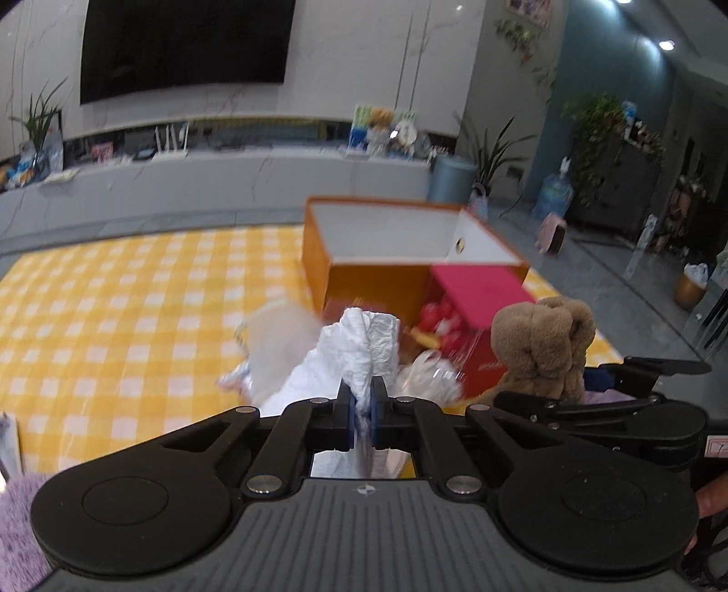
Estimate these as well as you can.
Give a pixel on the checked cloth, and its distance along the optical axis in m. 136,318, 0.4m
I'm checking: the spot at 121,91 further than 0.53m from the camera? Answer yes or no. Yes.
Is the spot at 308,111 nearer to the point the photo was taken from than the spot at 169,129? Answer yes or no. No.
